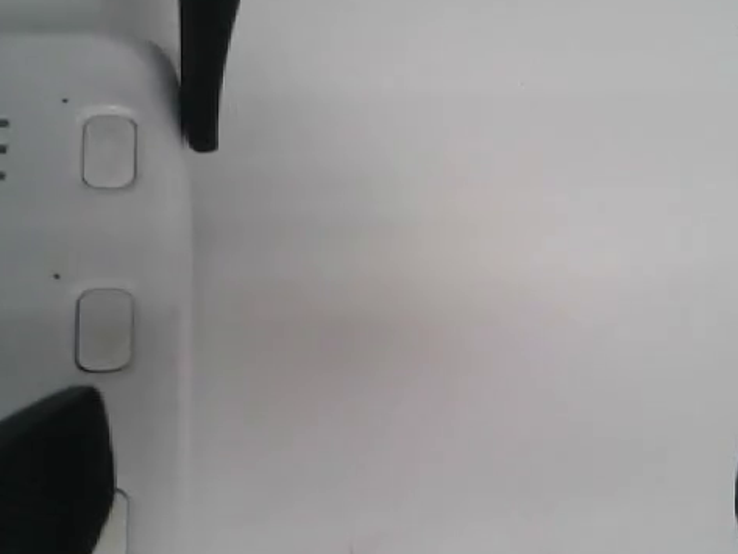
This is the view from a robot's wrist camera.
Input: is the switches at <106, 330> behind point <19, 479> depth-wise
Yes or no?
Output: Yes.
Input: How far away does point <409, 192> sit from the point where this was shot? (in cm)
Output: 21.8 centimeters.
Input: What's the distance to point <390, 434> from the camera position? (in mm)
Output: 201 millimeters.
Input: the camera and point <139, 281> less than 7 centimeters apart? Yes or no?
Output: No.
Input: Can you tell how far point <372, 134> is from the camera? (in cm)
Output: 22.1 centimeters.
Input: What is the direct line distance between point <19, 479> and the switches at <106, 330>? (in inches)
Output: 2.9 inches.
